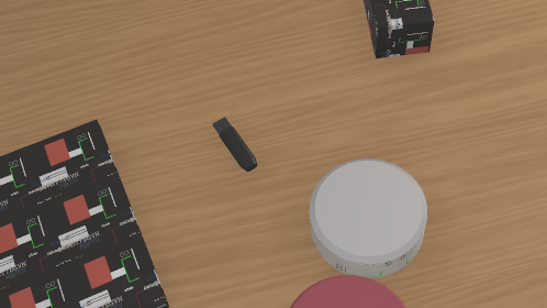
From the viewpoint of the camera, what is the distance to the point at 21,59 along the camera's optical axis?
0.695 meters

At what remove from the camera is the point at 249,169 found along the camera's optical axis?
2.022 feet

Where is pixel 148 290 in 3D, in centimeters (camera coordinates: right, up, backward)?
(-9.0, -9.9, -56.4)

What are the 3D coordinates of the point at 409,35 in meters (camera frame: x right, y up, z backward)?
(0.112, 0.098, -0.643)

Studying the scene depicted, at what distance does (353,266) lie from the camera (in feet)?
1.795

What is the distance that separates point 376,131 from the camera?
0.629 m

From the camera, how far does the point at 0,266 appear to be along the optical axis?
1.913ft

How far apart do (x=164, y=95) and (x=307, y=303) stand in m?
0.283

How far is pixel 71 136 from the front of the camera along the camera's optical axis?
0.638 meters

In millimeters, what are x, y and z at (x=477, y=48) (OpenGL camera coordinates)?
(175, 90, -664)

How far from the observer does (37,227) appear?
59.8 centimetres

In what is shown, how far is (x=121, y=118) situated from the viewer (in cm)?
65.5

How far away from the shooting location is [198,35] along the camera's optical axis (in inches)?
27.33
